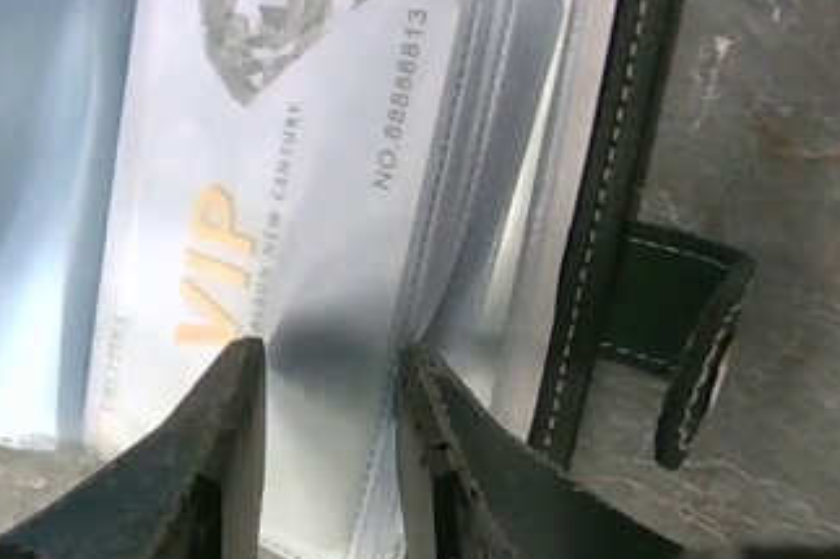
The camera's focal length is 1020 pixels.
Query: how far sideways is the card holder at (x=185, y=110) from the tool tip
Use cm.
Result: 2.1 to the left
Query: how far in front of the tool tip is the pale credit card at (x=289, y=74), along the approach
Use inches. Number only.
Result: 1.2
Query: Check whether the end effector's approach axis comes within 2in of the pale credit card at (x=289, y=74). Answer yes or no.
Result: yes
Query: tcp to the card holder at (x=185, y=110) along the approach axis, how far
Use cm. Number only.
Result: 3.4
